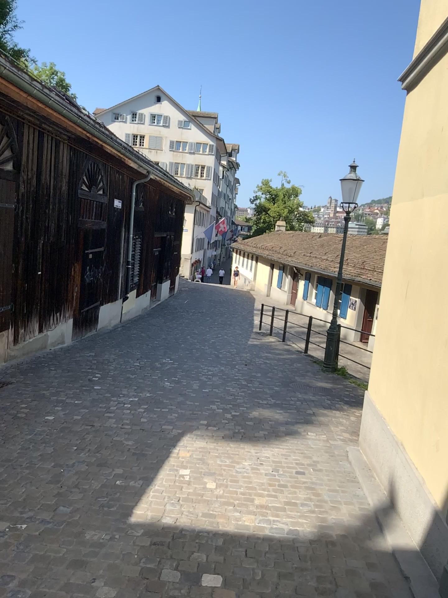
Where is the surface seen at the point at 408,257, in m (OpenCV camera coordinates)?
(1.42, -0.31, 3.87)

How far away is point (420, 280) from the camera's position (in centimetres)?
351

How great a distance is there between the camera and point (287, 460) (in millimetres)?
4383

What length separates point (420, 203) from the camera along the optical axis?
152 inches

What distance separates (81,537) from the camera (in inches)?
113

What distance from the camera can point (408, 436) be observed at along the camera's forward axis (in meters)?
3.38

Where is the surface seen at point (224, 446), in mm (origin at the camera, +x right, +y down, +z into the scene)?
(-9, 1374, 4613)

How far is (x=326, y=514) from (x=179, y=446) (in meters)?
1.59

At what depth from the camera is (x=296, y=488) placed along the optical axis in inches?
151

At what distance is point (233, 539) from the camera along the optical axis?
9.75 ft

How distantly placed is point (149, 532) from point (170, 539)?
149 mm

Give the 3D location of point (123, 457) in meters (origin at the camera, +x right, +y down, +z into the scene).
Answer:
(-0.85, 1.35, 4.19)

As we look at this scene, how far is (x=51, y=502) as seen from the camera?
130 inches

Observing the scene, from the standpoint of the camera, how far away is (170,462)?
4.16 m

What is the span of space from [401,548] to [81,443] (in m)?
2.77

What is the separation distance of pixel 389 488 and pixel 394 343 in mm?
1088
